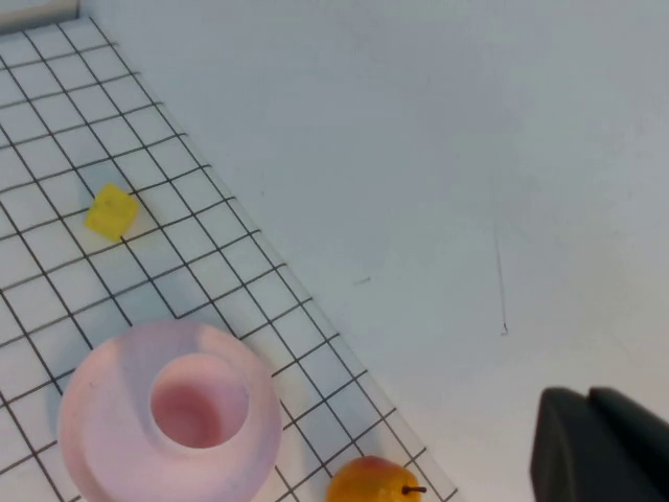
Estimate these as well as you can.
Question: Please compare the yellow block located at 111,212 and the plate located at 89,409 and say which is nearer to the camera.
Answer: the plate

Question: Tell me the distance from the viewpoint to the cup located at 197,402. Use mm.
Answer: 545 mm

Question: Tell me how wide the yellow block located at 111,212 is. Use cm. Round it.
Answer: 4 cm

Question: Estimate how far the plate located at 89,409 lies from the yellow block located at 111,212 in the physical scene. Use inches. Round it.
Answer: 8 in

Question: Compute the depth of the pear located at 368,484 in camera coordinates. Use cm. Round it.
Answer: 54 cm

